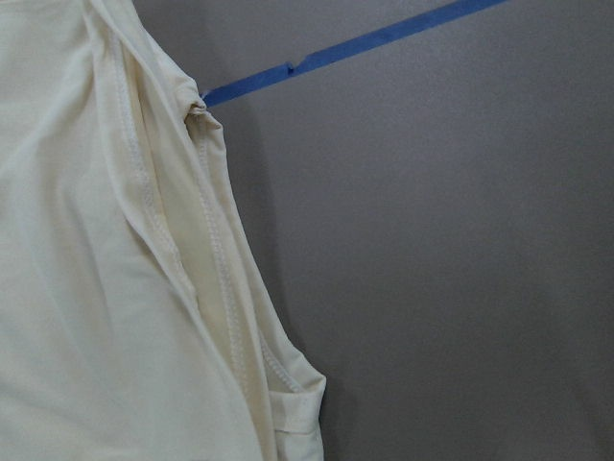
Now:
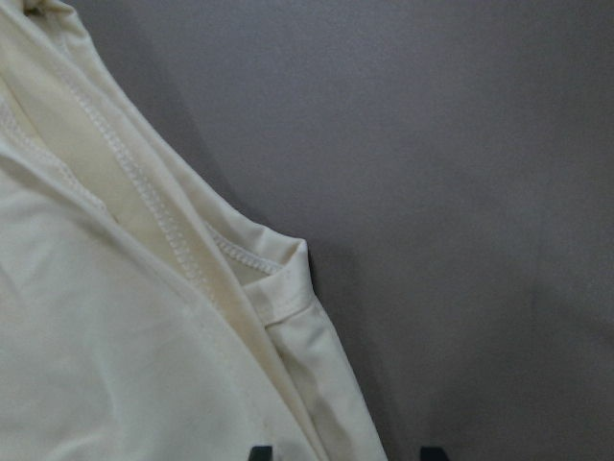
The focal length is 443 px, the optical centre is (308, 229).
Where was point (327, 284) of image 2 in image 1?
[330, 416]
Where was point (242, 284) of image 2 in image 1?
[270, 390]
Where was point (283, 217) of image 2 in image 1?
[317, 352]
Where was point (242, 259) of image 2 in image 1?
[276, 371]
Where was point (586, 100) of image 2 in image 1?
[570, 365]
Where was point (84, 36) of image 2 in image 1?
[222, 149]
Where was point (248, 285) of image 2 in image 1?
[274, 393]
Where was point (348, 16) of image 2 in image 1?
[420, 222]
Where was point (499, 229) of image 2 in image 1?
[468, 432]
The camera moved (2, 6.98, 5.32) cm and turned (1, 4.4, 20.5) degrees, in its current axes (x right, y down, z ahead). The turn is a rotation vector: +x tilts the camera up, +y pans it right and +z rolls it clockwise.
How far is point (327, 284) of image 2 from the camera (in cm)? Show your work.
Same point in image 1: (330, 416)
Lens distortion: small
With the camera's turn undone = (330, 416) rotated by (-1, -4.4, -20.5) degrees = (362, 410)
Shift in y = 410 - 284 = 126 px
Pixels from centre = 410 - 229 = 181 px
Depth = (focal length * move down - pixels from centre * move ahead) / shift = (443 * 6.98 - 181 * 5.32) / 126 = (3092.14 - 962.92) / 126 = 2129.22 / 126 = 16.9 cm
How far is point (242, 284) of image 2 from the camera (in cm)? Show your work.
Same point in image 1: (270, 390)
Lens distortion: small
With the camera's turn undone = (270, 390) rotated by (-1, -4.4, -20.5) degrees = (297, 409)
Shift in y = 409 - 284 = 125 px
Pixels from centre = 409 - 229 = 180 px
Depth = (focal length * move down - pixels from centre * move ahead) / shift = (443 * 6.98 - 180 * 5.32) / 125 = (3092.14 - 957.6) / 125 = 2134.54 / 125 = 17.1 cm
